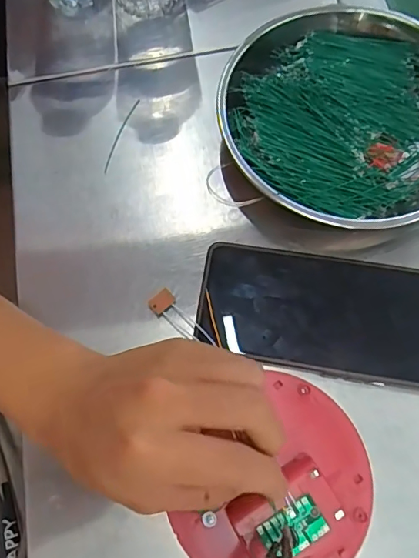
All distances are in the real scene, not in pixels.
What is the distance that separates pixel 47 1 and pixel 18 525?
46.9 centimetres

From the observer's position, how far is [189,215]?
35.0 cm

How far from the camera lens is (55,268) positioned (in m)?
0.35

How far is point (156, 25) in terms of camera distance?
42.7 centimetres

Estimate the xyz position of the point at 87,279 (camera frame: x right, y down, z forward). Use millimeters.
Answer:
(-95, -1, 358)

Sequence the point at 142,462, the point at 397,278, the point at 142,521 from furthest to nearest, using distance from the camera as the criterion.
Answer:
the point at 142,521, the point at 397,278, the point at 142,462

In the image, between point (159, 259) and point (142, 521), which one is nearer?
point (159, 259)

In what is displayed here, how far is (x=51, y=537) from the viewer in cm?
60.1

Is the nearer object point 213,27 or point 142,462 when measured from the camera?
point 142,462

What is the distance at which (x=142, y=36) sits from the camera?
438mm

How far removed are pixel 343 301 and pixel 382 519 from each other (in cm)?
13.1

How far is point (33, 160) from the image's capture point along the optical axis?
0.37m

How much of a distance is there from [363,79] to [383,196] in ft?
0.32

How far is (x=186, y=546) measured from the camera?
0.934ft

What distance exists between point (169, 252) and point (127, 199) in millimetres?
51

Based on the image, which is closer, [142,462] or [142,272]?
[142,462]

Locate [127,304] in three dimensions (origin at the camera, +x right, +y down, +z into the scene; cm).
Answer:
(-6.5, 1.9, 36.6)

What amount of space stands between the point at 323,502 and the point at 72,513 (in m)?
0.45

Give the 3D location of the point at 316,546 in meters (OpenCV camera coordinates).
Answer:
(0.057, 0.145, 0.270)

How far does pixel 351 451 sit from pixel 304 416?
0.108 ft

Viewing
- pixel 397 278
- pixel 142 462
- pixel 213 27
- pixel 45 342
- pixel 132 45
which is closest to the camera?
pixel 142 462

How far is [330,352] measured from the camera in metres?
0.31

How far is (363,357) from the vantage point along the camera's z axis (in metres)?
0.31
